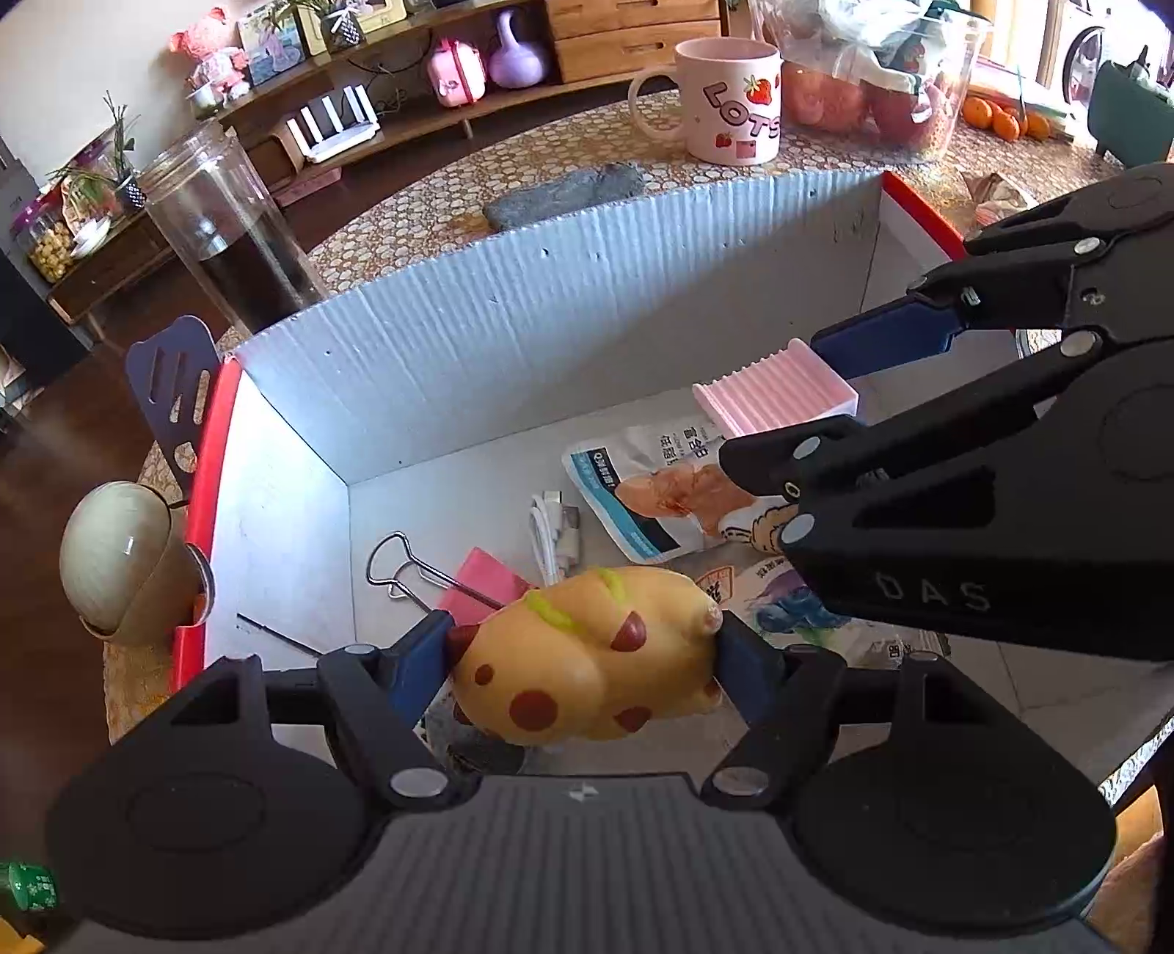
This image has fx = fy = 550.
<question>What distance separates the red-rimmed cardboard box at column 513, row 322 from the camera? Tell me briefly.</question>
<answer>Looks like 208 mm.</answer>
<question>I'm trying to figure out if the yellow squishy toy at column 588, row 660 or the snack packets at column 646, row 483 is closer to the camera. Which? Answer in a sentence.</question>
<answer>The yellow squishy toy is closest.</answer>
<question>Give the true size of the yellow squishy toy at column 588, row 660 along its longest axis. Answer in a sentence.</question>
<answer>I make the yellow squishy toy at column 588, row 660 about 63 mm.</answer>
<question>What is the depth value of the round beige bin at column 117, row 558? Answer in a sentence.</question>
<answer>It's roughly 197 mm from the lens.</answer>
